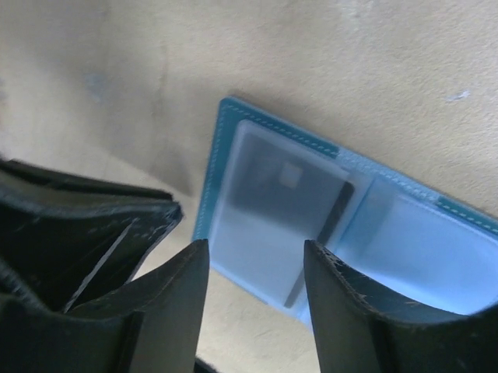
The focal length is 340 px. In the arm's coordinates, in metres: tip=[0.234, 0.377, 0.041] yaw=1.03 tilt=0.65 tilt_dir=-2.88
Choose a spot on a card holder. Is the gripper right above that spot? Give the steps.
Card holder: at (295, 190)
Spot straight below the gripper: (278, 228)
Error right in the image ≈ 0.008 m
Error up in the image ≈ 0.021 m
Image right, in the arm's axes = (cos(yaw), sin(yaw)) = (cos(1.03), sin(1.03)) = (0.515, 0.857)
Image up, in the arm's axes = (-sin(yaw), cos(yaw)) = (-0.857, 0.515)
Move = error right × image right + error up × image up = 0.008 × (0.515, 0.857) + 0.021 × (-0.857, 0.515) = (-0.014, 0.018) m
New position = tip + move = (0.234, 0.377) + (-0.014, 0.018) = (0.220, 0.395) m
Distance to move = √((-0.014)² + 0.018²) = 0.023 m
Lined up (within 0.02 m)? 0.023 ≥ 0.02, so no
